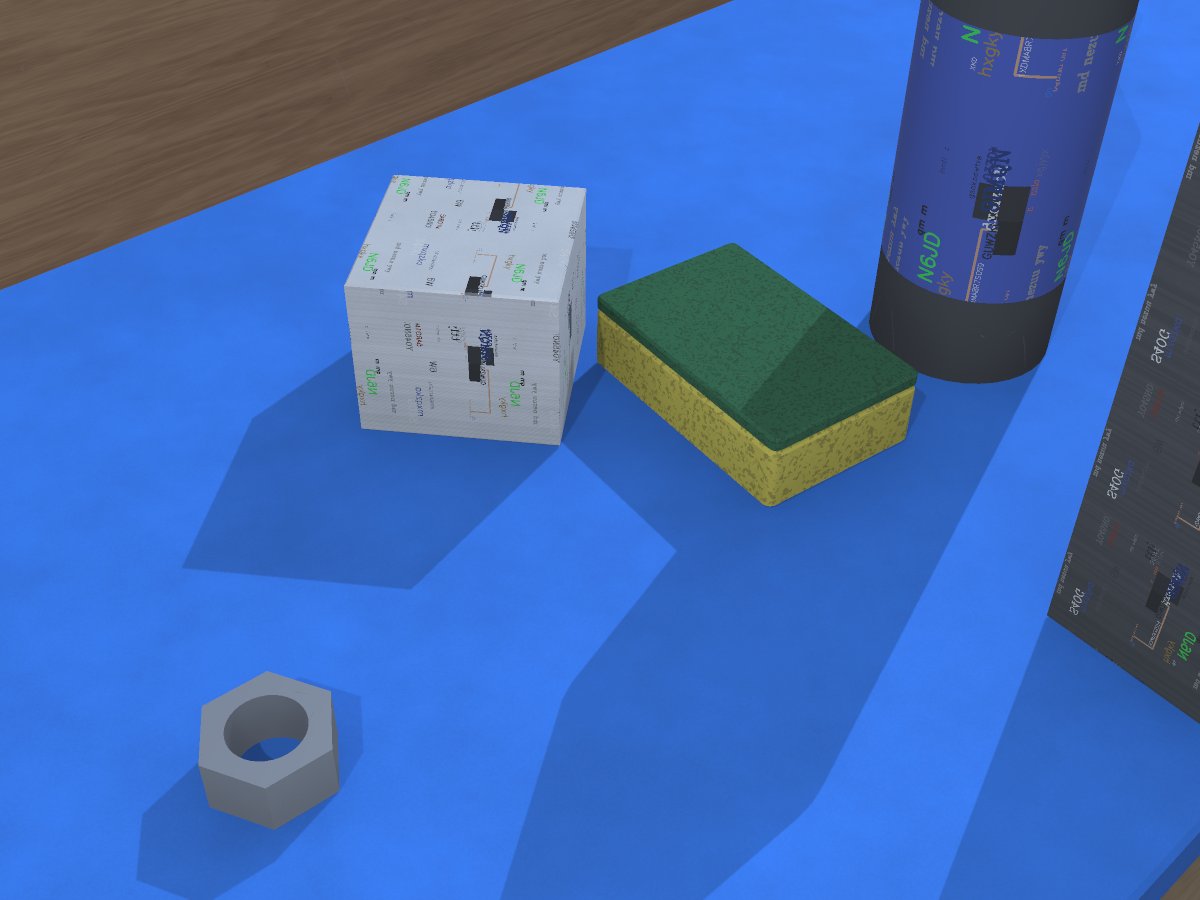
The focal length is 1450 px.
The picture puts the sponge near (754, 371) at a depth of 0.54 meters.
From the viewpoint of this photo, the box near (469, 309) is 0.52 meters away.
As the crow flies, the nut near (260, 721) to the point at (412, 606) is 0.07 meters.
From where the picture was taken, the point at (893, 708) is about 0.46 meters away.
